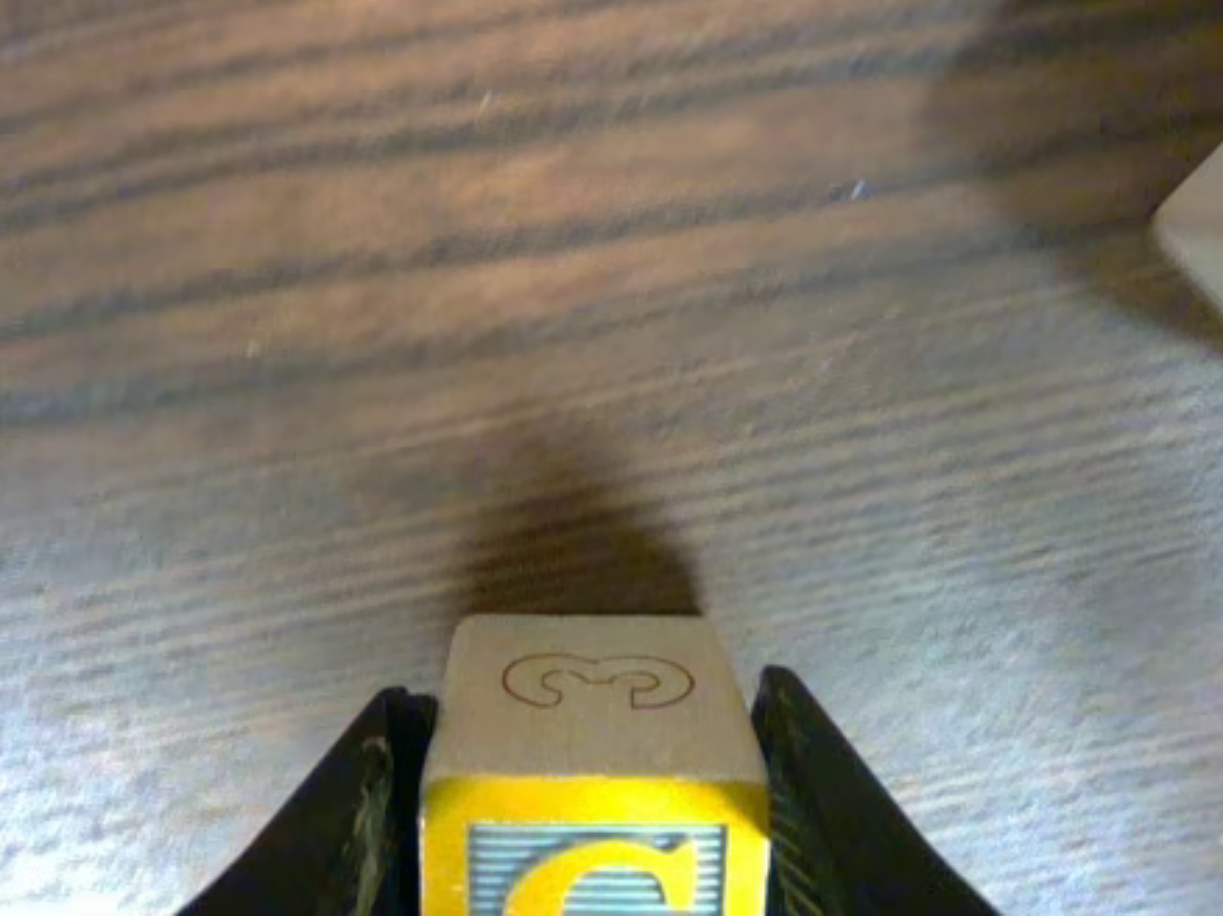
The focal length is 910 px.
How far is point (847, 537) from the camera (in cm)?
10.3
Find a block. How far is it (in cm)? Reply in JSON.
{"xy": [593, 774], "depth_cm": 7.4}
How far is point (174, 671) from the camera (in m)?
0.105
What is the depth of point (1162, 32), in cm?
9.1
